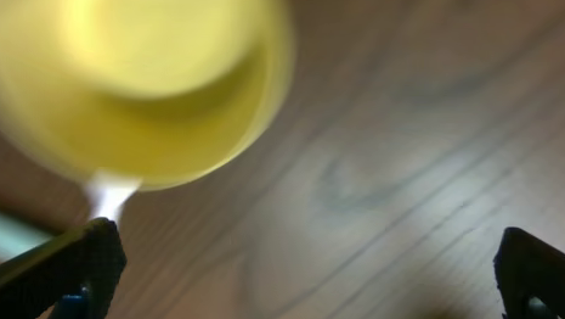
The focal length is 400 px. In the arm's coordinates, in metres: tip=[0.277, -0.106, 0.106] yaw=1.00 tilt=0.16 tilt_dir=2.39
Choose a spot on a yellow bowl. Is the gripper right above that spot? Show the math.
Yellow bowl: pixel (125, 35)
Where the gripper would land: (298, 116)
Offset right in the picture ≈ -0.086 m
Offset up in the picture ≈ 0.043 m
Picture right, in the arm's axes = (cos(yaw), sin(yaw)) = (cos(1.00), sin(1.00)) = (0.540, 0.841)
Picture up, in the arm's axes = (-sin(yaw), cos(yaw)) = (-0.841, 0.540)
Move = offset right · picture right + offset up · picture up = -0.086 · (0.540, 0.841) + 0.043 · (-0.841, 0.540) = (-0.083, -0.049) m
Target = tip + move = (0.277, -0.106) + (-0.083, -0.049) = (0.194, -0.155) m
Distance to move = √((-0.083)² + (-0.049)²) = 0.096 m
Lined up (within 0.02 m)? 0.096 ≥ 0.02, so no
